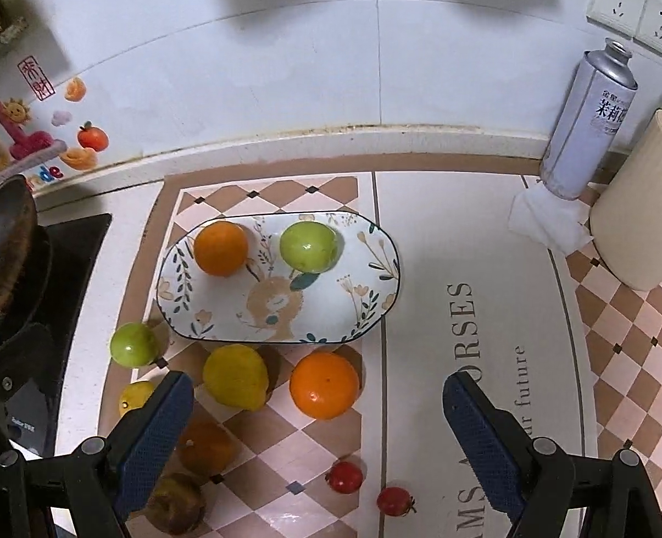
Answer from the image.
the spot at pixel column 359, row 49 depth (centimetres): 32.8
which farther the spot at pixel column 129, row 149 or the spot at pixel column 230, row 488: spot at pixel column 129, row 149
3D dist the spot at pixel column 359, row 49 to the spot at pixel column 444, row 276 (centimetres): 27.5
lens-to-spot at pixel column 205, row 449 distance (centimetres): 25.6
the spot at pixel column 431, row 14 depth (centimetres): 27.9
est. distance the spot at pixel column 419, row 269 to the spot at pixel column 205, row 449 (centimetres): 28.5
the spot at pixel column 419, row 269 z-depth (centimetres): 36.8
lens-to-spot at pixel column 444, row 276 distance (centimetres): 36.1
